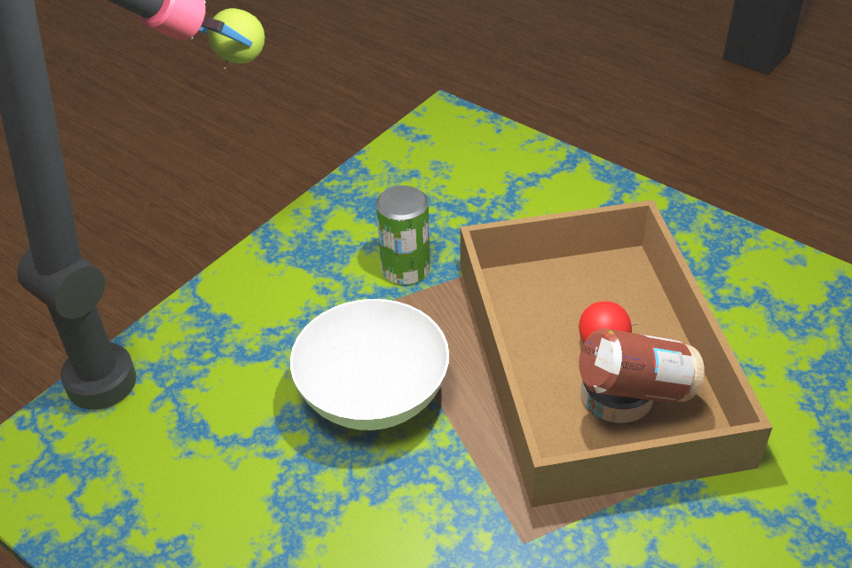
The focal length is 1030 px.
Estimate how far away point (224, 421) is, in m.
1.21
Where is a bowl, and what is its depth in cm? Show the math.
Position in the image: (369, 363)
Edges: (290, 364), (447, 364)
Apparent size = 447 − 290 = 157 px
Real size ≈ 18.3 cm
Distance from the camera = focal length × real size / apparent size = 1030 × 18.3 / 157 = 120.1 cm
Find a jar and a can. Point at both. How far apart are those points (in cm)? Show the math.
Jar: pixel (640, 366), depth ≈ 108.8 cm
Can: pixel (404, 234), depth ≈ 129.2 cm
Difference across the image ≈ 29.6 cm
Depth difference = 129.2 − 108.8 = 20.4 cm
Straight-line distance = √(difference across the image² + depth difference²) = √(29.6² + 20.4²) = 35.9 cm
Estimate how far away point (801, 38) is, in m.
3.09
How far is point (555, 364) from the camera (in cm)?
125.2
